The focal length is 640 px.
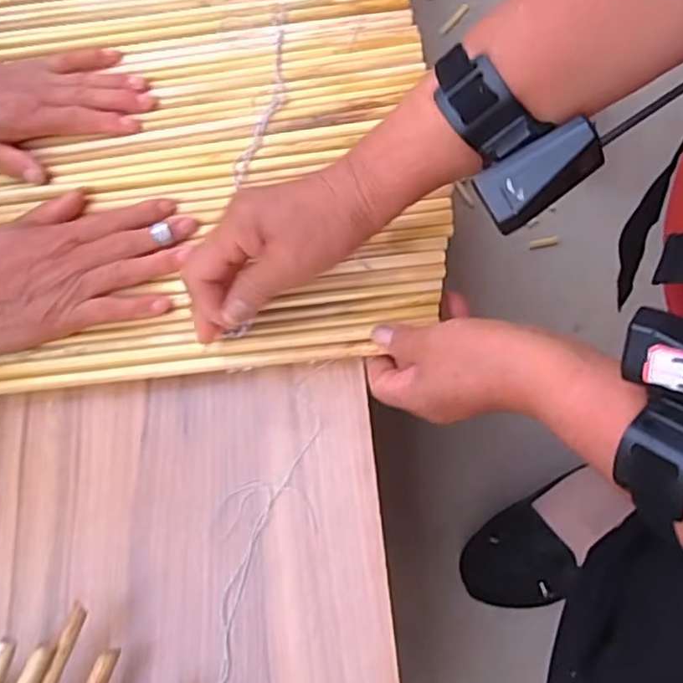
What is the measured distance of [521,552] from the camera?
603 millimetres

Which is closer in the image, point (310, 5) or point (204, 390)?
point (204, 390)

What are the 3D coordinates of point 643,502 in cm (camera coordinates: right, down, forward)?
(14.3, 7.5, 29.8)

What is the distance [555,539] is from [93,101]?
53.8 cm

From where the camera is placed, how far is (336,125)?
480mm

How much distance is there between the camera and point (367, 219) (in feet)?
1.179

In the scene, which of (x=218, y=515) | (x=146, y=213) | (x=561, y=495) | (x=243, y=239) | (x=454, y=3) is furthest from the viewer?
(x=454, y=3)

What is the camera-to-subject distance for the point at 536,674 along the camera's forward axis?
0.619 metres

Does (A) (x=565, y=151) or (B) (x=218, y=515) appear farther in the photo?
(B) (x=218, y=515)

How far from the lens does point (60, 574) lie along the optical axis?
0.424 m

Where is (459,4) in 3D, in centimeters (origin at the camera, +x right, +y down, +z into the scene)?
(17.6, -50.0, 87.2)

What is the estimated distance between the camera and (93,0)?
554mm

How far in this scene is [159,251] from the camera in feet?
1.480

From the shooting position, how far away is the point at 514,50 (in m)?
0.301

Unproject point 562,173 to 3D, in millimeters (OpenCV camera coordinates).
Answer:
(118, -89, 317)

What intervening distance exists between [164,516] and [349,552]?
0.118 m

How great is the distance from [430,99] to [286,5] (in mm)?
265

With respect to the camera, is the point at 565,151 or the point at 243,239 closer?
the point at 565,151

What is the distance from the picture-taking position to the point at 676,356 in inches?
10.61

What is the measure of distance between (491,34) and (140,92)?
1.029ft

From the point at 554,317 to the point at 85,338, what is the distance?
48.6cm

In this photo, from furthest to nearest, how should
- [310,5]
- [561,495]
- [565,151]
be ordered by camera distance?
[561,495] → [310,5] → [565,151]

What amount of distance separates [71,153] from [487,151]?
1.097 feet
